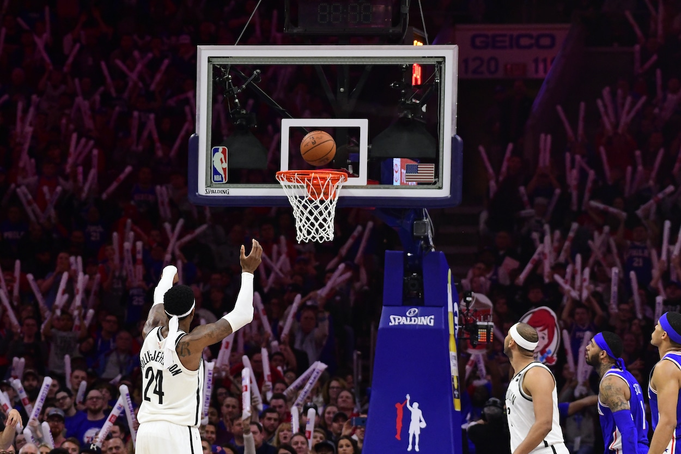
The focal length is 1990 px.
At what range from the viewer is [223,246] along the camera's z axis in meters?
27.3

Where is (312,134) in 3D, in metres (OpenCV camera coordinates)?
(-0.22, -0.75, 16.14)

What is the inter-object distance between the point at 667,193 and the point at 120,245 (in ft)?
24.3

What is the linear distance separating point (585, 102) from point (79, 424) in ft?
45.8

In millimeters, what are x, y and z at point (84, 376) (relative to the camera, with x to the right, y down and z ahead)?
(-2889, 1692, 22453)

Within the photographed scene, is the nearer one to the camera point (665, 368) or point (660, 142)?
point (665, 368)

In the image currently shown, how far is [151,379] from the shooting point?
12.7 metres

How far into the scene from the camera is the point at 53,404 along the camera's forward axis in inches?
821

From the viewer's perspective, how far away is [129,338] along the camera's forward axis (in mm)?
23906

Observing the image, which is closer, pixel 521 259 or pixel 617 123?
pixel 521 259

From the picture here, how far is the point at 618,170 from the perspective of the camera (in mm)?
27812

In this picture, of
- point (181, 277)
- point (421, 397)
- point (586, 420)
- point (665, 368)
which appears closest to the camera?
point (665, 368)

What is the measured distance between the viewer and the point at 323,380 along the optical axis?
22.7 meters

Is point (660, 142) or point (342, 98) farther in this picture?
point (660, 142)

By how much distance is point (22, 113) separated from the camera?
98.9ft

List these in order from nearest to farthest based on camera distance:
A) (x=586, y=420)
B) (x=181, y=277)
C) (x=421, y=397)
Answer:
(x=421, y=397)
(x=586, y=420)
(x=181, y=277)

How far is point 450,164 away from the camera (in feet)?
52.1

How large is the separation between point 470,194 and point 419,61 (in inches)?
623

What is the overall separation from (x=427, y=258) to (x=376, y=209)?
63cm

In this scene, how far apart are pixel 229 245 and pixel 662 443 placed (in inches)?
607

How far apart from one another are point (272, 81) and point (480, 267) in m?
7.82

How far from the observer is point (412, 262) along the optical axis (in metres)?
17.4

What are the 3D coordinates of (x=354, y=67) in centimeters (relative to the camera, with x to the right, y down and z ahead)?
(22, -253, 3155)
